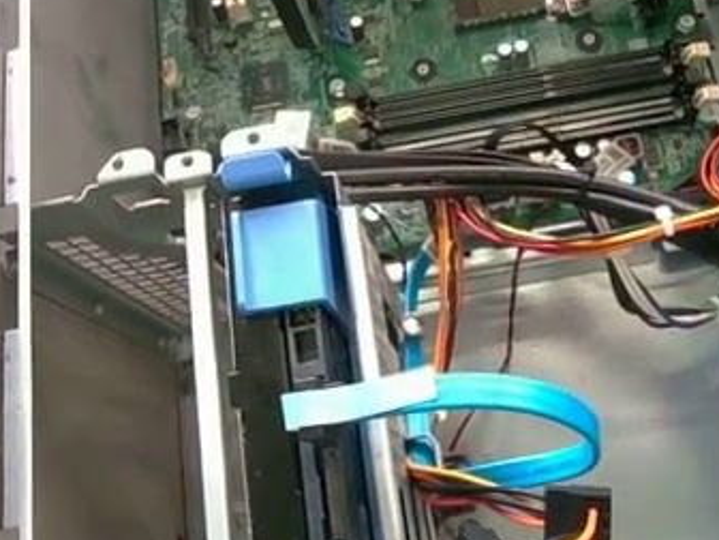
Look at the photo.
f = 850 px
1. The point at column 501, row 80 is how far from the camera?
Around 36.3 cm
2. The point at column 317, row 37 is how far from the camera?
Around 36.4 cm
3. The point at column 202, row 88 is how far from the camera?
Around 39.3 cm
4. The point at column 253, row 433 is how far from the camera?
Around 20.4 cm
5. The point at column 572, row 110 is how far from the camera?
Around 35.2 cm
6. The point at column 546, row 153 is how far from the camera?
Around 35.1 cm
